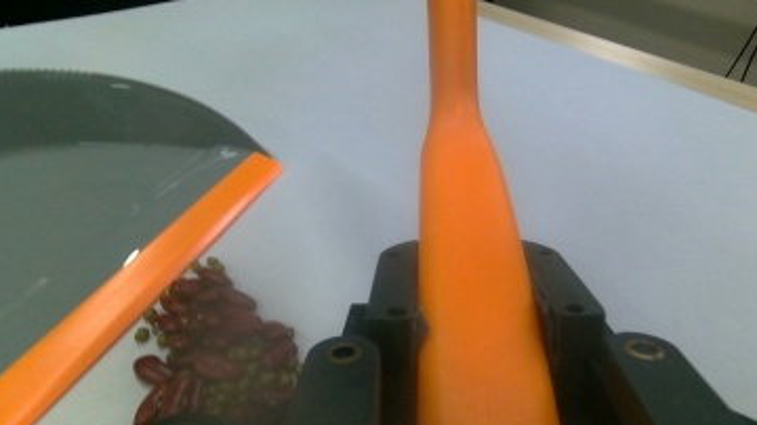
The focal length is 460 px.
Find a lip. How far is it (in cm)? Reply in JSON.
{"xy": [127, 306], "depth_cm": 16.4}
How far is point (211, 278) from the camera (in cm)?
17.7
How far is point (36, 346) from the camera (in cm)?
15.1
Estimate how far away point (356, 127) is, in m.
0.270
